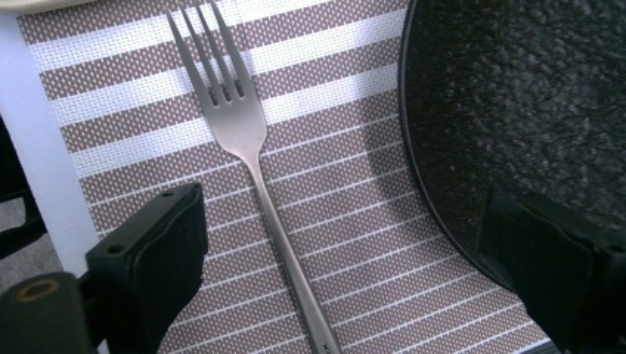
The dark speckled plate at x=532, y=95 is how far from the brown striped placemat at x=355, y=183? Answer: Somewhere around 9.5 cm.
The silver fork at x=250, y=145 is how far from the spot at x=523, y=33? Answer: Somewhere around 13.6 cm.
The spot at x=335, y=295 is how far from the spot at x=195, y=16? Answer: Somewhere around 14.2 cm.
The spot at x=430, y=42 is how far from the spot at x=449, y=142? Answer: Somewhere around 4.3 cm.
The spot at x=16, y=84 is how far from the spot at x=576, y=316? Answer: Somewhere around 19.7 cm.
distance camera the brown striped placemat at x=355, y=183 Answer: It's roughly 15.3 cm from the lens.
